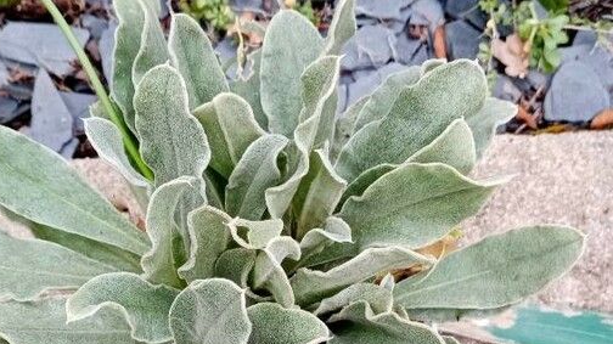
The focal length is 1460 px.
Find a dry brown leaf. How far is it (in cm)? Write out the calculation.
Location: (512, 54)
Edge pixels: (498, 38), (526, 74)
Size in pixels = sqrt((526 - 498)**2 + (74 - 38)**2) = 46 px
True size ~ 2.5 cm
Depth = focal length * true size / size in pixels = 1460 * 2.5 / 46 = 79.3 cm
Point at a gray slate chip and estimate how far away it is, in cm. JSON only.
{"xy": [38, 45], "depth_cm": 78.4}
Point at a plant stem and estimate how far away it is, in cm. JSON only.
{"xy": [90, 74], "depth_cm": 57.1}
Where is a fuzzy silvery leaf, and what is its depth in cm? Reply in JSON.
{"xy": [31, 174], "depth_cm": 56.2}
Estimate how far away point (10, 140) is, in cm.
55.6
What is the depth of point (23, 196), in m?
0.56
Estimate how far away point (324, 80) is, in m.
0.52
